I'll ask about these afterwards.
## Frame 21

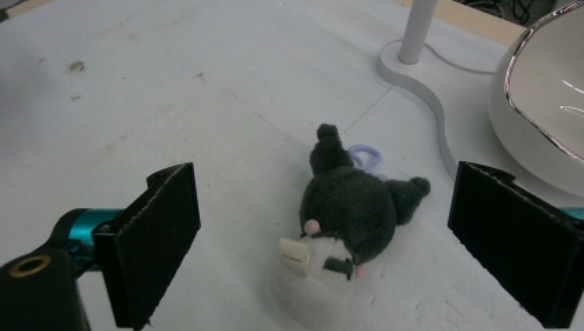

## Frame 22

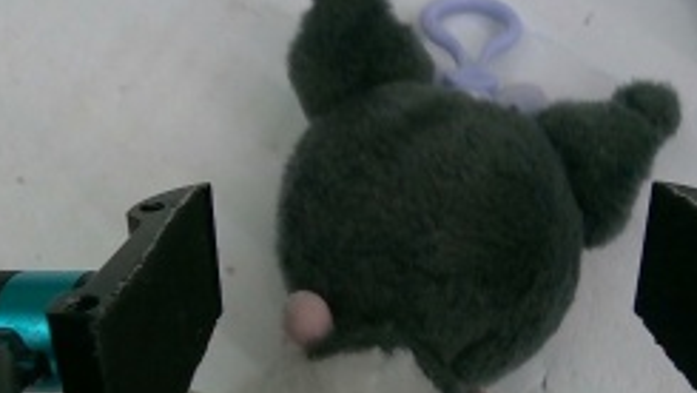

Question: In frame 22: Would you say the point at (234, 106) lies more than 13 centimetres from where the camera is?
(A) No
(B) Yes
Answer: B

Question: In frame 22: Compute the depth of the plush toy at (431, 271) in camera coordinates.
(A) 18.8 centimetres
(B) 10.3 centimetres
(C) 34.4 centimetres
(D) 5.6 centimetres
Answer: B

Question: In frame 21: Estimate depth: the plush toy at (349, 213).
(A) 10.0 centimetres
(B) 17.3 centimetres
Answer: B

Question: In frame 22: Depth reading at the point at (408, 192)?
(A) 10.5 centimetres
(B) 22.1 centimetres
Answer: A

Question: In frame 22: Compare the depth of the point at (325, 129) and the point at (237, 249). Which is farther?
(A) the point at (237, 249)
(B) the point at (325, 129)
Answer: A

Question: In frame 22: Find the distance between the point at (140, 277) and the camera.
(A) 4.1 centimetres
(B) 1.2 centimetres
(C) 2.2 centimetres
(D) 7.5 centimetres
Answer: D

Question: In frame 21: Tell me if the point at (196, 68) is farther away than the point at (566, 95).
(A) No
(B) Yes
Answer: B

